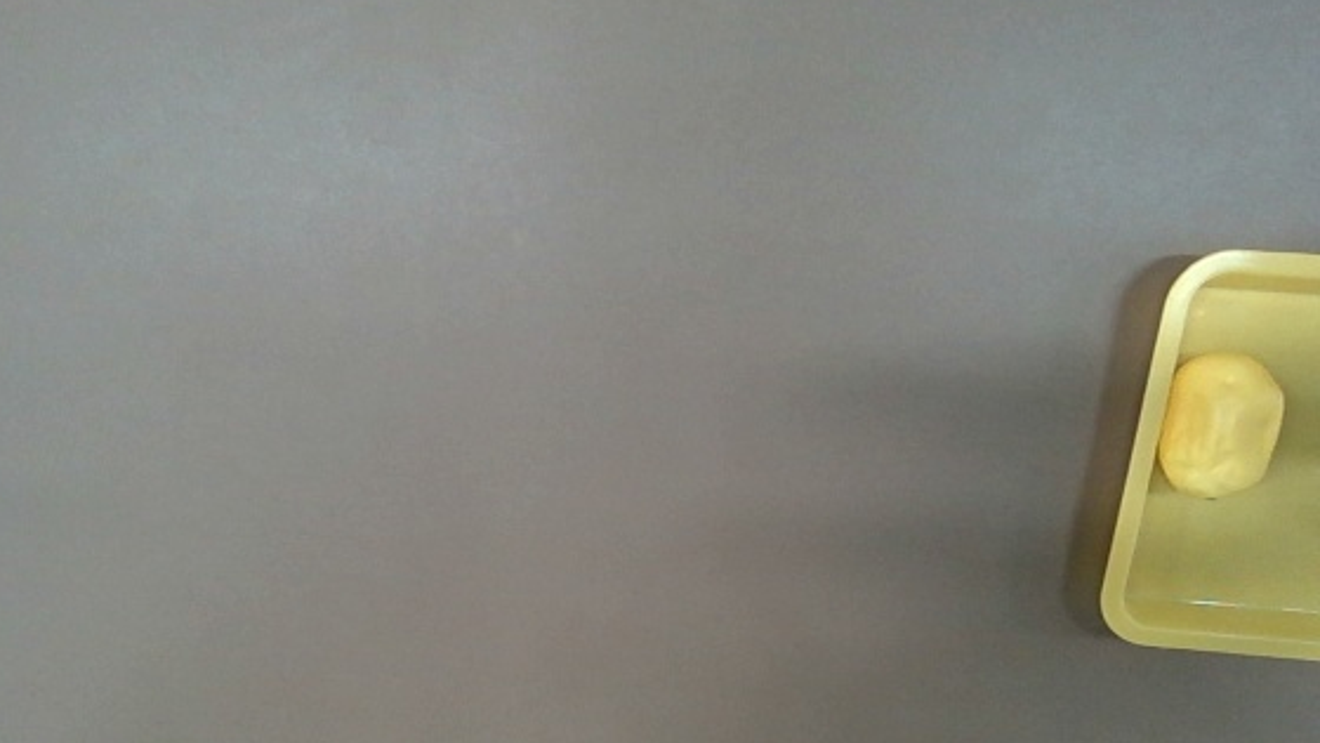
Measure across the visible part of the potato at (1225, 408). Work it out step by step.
True size ≈ 9.3 cm
Endpoints: (1206, 499), (1237, 354)
Size in pixels = √((1237 - 1206)² + (499 - 354)²) = 148 px
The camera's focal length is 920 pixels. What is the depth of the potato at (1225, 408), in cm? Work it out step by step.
Distance from the camera = focal length × true size / size in pixels = 920 × 9.3 / 148 = 57.8 cm
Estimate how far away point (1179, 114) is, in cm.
55.8
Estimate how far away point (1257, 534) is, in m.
0.61
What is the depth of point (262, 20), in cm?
59.4
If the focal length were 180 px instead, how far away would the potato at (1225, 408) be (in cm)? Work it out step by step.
Distance from the camera = focal length × true size / size in pixels = 180 × 9.3 / 148 = 11.3 cm
